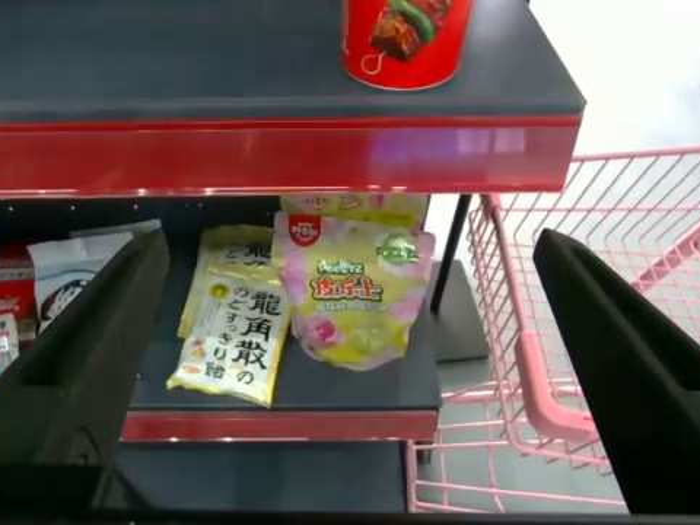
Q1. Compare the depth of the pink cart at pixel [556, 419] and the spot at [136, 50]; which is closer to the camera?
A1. The spot at [136, 50] is in front.

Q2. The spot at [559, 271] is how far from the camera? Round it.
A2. About 12 cm.

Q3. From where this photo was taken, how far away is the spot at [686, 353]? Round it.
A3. Roughly 9 cm from the viewpoint.

